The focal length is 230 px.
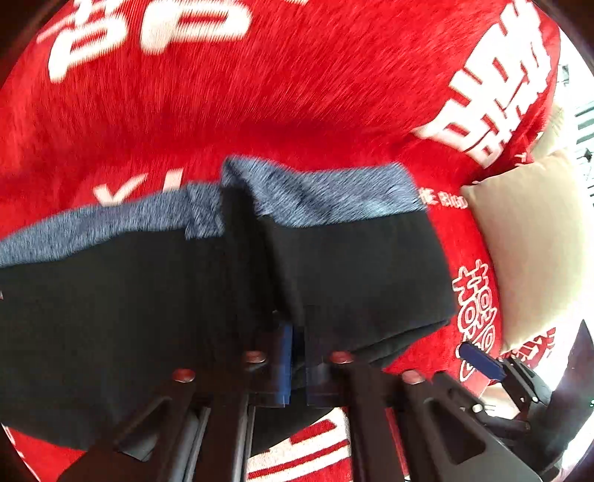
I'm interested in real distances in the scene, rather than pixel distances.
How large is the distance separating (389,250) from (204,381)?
174 mm

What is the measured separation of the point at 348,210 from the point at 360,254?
0.040 metres

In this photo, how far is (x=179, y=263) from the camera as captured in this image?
0.158m

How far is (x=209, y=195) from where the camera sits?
0.178 m

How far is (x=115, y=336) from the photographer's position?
0.125 meters

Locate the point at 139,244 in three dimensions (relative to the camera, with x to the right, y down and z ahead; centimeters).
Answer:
(-13.0, -0.6, 15.4)

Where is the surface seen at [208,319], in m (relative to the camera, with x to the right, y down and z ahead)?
(-0.063, 0.047, 0.148)

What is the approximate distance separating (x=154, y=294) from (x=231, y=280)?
0.062m

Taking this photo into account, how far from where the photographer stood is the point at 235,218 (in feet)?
0.576

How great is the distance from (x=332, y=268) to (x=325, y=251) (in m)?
0.015

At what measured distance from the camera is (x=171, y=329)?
0.453ft

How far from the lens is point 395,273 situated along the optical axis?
0.595 ft

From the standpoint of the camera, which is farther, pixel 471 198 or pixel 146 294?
pixel 471 198

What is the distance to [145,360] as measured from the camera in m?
0.126

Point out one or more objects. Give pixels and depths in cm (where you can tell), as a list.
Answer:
- black pants [356, 271]: 17.7 cm
- blue-grey patterned waistband [319, 193]

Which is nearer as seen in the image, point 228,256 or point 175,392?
point 175,392

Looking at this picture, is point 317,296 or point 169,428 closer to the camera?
point 169,428

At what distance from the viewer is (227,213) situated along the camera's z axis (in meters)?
0.176
